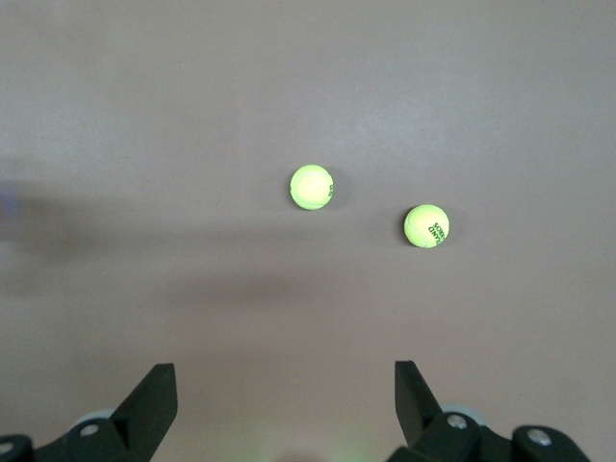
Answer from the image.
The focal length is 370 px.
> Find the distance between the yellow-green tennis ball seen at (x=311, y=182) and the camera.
Estimated at 0.557 m.
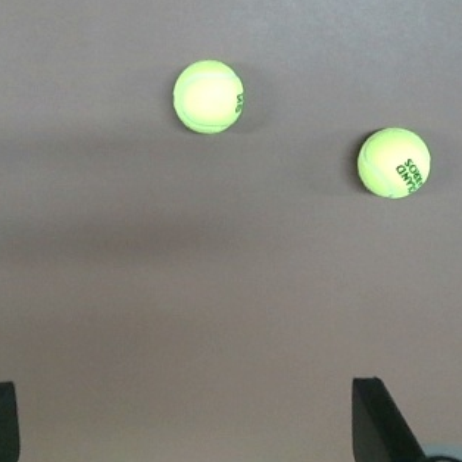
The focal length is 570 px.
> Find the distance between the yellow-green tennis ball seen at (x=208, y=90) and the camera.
Estimated at 0.521 m.
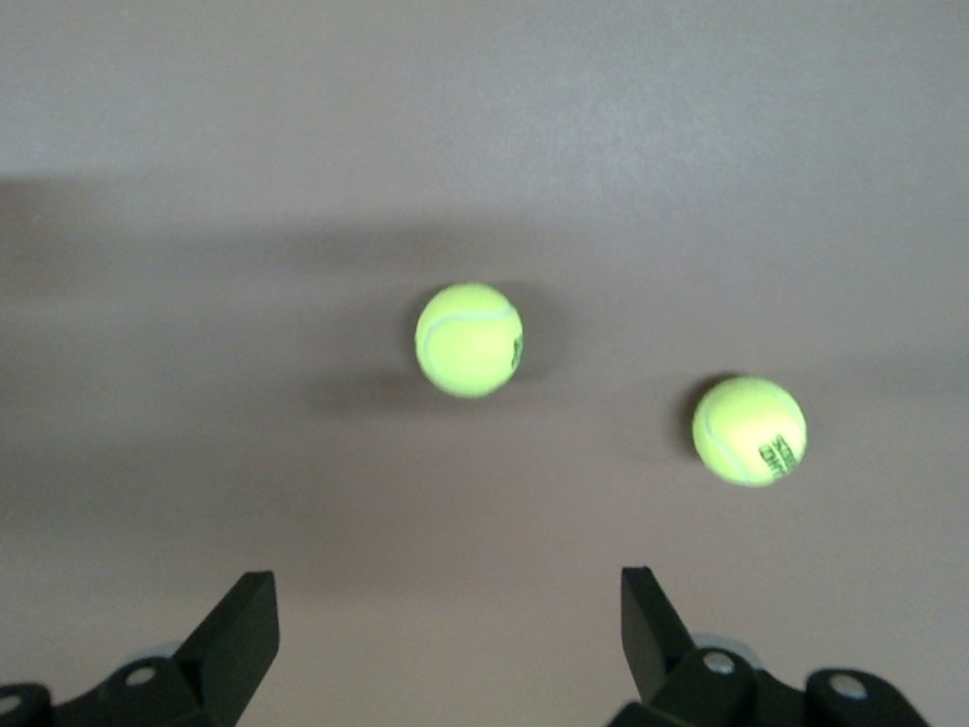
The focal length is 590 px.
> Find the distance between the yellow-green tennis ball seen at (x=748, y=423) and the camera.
Estimated at 0.351 m.
